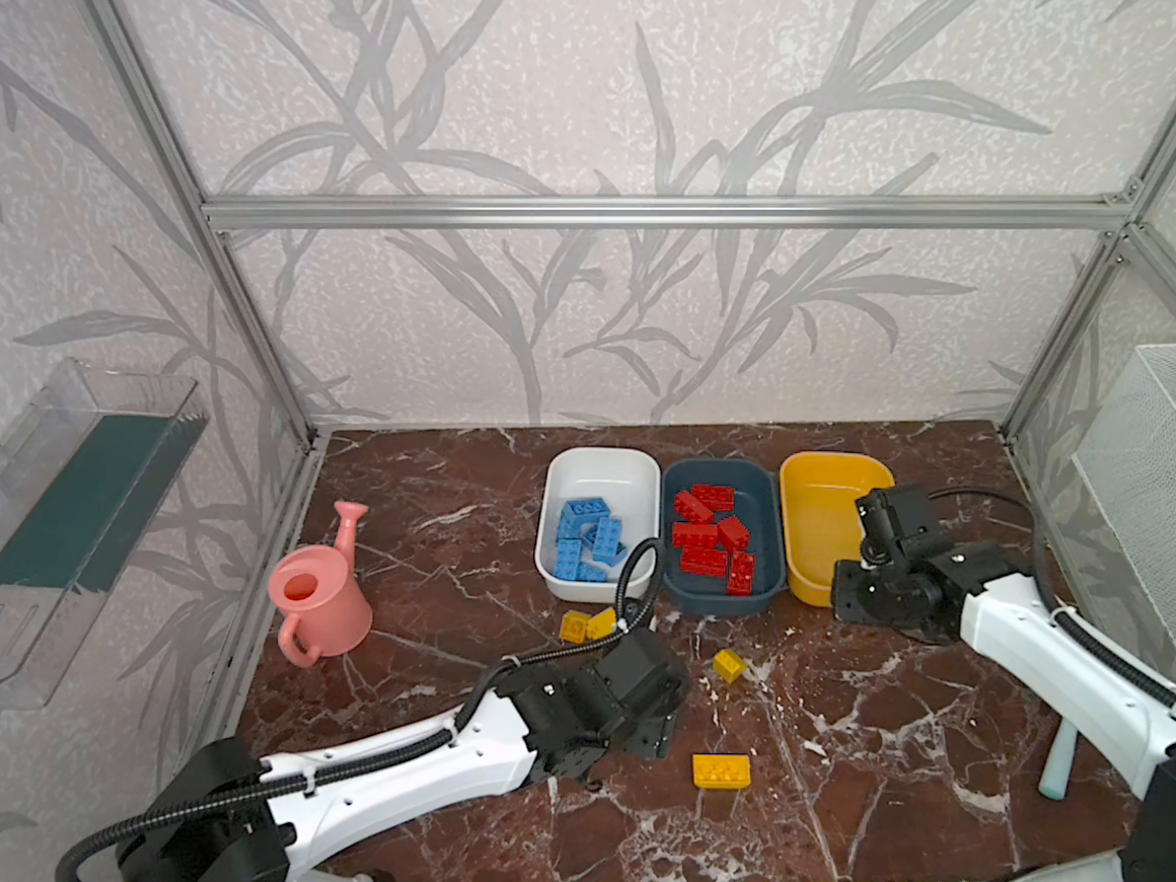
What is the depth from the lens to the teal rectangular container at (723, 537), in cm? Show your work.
Edges: (723, 459), (723, 615)
Physical span ≈ 22.9 cm
Span in the image = 615 - 459 = 156 px
Focal length ≈ 750 px
Depth = focal length * physical span / span in the image = 750 * 22.9 / 156 = 110.1 cm
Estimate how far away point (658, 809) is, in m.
0.847
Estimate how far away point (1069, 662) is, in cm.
51.5
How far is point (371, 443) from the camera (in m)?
1.220
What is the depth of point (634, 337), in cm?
114.1
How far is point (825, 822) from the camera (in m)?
0.841
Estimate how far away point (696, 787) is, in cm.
85.8
